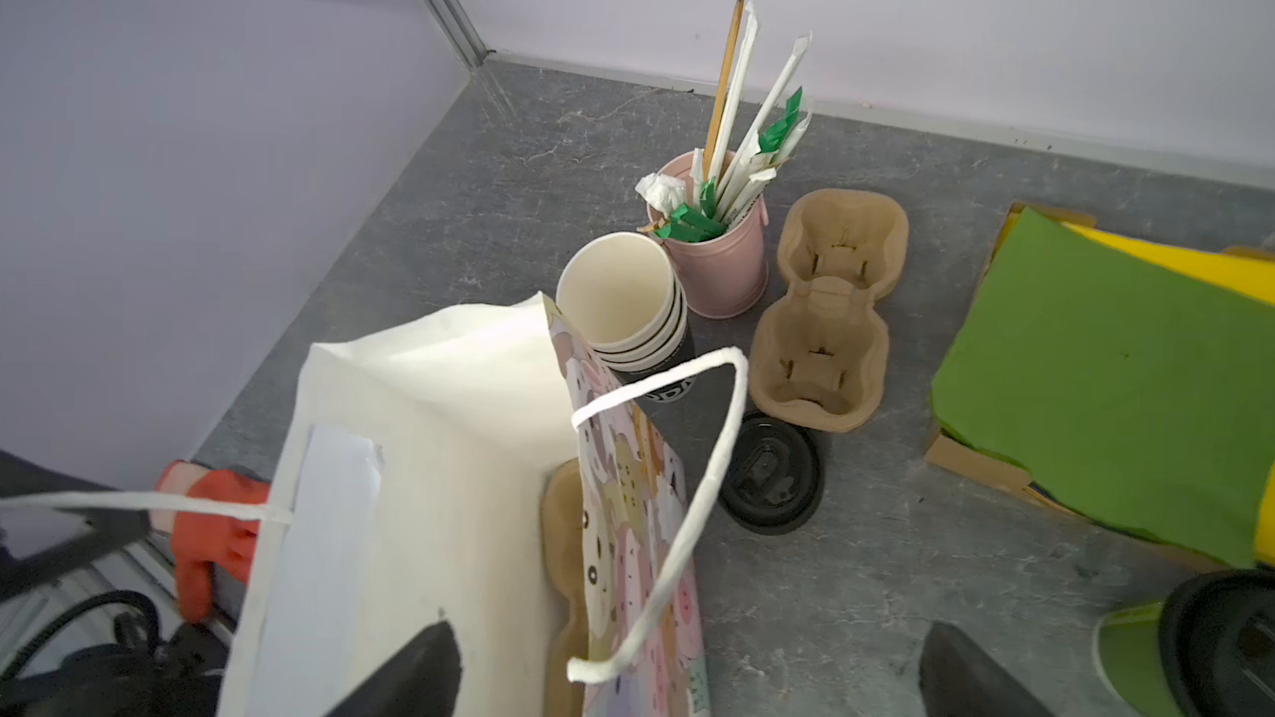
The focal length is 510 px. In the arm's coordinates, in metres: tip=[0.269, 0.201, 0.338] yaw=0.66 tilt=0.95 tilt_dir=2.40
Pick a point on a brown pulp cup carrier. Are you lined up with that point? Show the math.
Brown pulp cup carrier: pixel (826, 319)
Spot straight below the gripper: (781, 640)
Offset right in the picture ≈ 0.059 m
Offset up in the picture ≈ 0.223 m
Picture right, in the arm's axes = (cos(yaw), sin(yaw)) = (cos(0.66), sin(0.66)) = (0.790, 0.613)
Picture up, in the arm's axes = (-sin(yaw), cos(yaw)) = (-0.613, 0.790)
Move = offset right × picture right + offset up × picture up = 0.059 × (0.790, 0.613) + 0.223 × (-0.613, 0.790) = (-0.090, 0.212) m
Target = tip + move = (0.269, 0.201) + (-0.090, 0.212) = (0.179, 0.413) m
Length of the move = √((-0.090)² + 0.212²) = 0.230 m
Lined up (within 0.02 m)? 0.230 ≥ 0.02, so no
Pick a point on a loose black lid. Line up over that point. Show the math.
Loose black lid: pixel (771, 472)
Spot straight below the gripper: (781, 640)
Offset right in the picture ≈ 0.004 m
Offset up in the picture ≈ 0.110 m
Picture right, in the arm's axes = (cos(yaw), sin(yaw)) = (cos(0.66), sin(0.66)) = (0.790, 0.613)
Picture up, in the arm's axes = (-sin(yaw), cos(yaw)) = (-0.613, 0.790)
Move = offset right × picture right + offset up × picture up = 0.004 × (0.790, 0.613) + 0.110 × (-0.613, 0.790) = (-0.064, 0.089) m
Target = tip + move = (0.269, 0.201) + (-0.064, 0.089) = (0.205, 0.290) m
Length of the move = √((-0.064)² + 0.089²) = 0.110 m
Lined up already (within 0.02 m)? 0.110 ≥ 0.02, so no
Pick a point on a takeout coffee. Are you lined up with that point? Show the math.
Takeout coffee: pixel (1251, 682)
Spot straight below the gripper: (781, 640)
Offset right in the picture ≈ 0.213 m
Offset up in the picture ≈ -0.017 m
Picture right, in the arm's axes = (cos(yaw), sin(yaw)) = (cos(0.66), sin(0.66)) = (0.790, 0.613)
Picture up, in the arm's axes = (-sin(yaw), cos(yaw)) = (-0.613, 0.790)
Move = offset right × picture right + offset up × picture up = 0.213 × (0.790, 0.613) + (-0.017) × (-0.613, 0.790) = (0.179, 0.117) m
Target = tip + move = (0.269, 0.201) + (0.179, 0.117) = (0.448, 0.318) m
Length of the move = √(0.179² + 0.117²) = 0.214 m
Lined up (within 0.02 m)? 0.214 ≥ 0.02, so no
